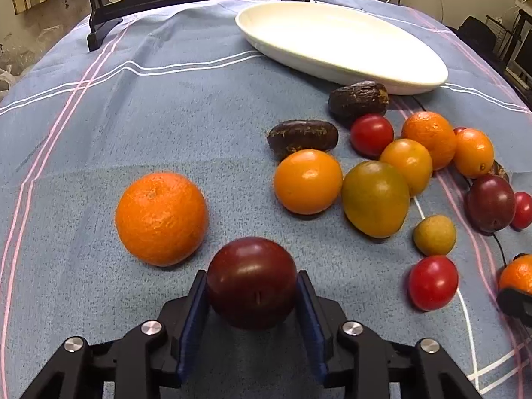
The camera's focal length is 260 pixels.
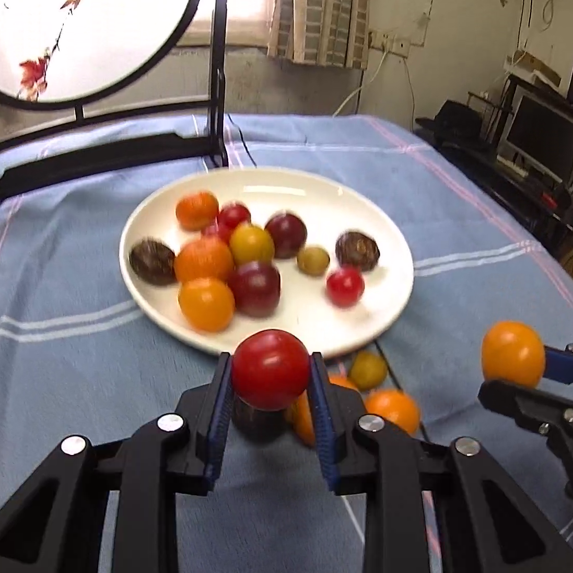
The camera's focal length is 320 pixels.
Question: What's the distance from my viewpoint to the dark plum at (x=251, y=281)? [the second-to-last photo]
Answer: about 9.2 centimetres

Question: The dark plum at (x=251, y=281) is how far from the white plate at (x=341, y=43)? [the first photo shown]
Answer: about 31.5 centimetres

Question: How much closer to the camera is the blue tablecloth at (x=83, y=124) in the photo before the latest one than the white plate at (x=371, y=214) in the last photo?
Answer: 13.5 centimetres

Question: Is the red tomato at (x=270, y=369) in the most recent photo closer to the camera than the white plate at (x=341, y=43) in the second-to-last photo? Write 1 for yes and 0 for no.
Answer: 1

